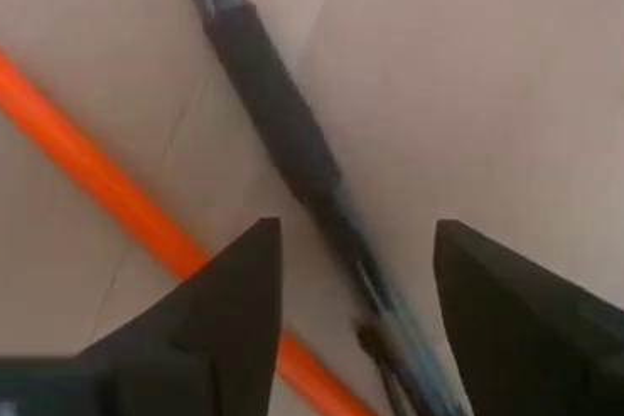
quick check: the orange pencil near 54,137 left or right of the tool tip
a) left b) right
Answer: a
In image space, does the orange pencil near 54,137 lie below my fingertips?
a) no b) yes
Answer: a
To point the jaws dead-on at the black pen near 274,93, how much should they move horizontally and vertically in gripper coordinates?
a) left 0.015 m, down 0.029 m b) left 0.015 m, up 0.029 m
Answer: b
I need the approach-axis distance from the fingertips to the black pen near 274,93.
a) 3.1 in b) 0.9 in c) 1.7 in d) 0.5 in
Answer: d
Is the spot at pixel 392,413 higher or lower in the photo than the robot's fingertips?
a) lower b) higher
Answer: a
